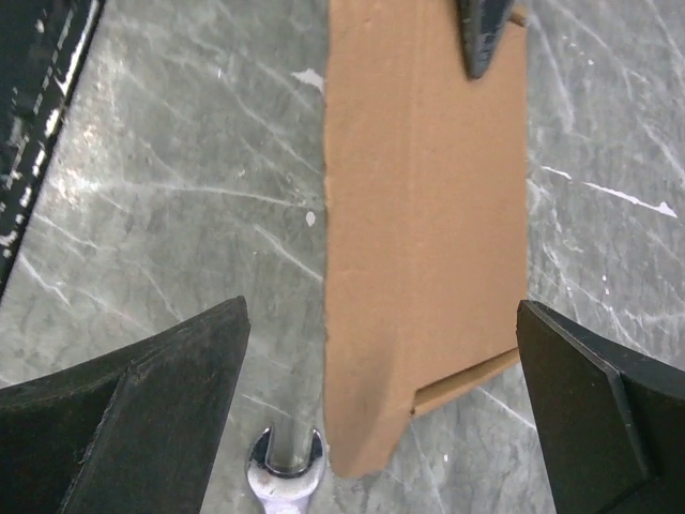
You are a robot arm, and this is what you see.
### Should the TCP slide left or right to align with the steel wrench located at (283, 477)?
left

